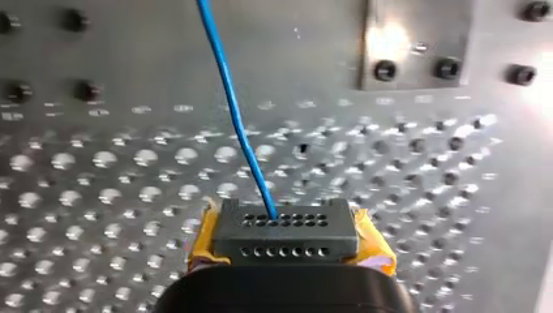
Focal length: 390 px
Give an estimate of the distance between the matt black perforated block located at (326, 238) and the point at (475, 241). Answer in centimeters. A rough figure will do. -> 16 centimetres
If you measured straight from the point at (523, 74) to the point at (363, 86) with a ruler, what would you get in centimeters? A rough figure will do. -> 8 centimetres
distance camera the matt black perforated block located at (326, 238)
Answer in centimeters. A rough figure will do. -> 11 centimetres
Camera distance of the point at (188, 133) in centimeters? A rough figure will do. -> 20 centimetres
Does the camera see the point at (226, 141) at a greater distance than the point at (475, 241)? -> No
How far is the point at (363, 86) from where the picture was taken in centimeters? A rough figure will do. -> 19 centimetres
